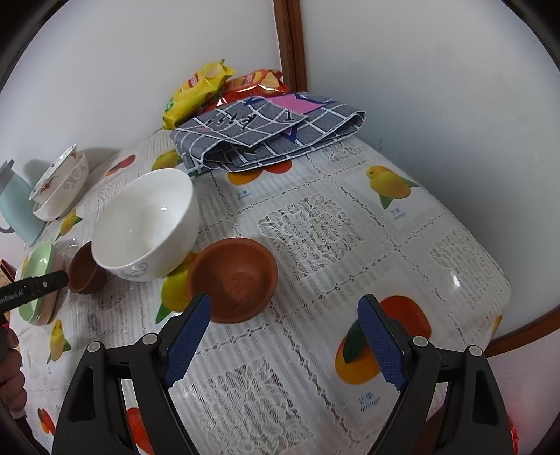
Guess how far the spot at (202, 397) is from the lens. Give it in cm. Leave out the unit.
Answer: 12.6
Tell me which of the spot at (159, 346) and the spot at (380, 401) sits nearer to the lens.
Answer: spot at (159, 346)
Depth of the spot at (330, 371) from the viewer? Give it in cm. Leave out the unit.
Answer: 13.5
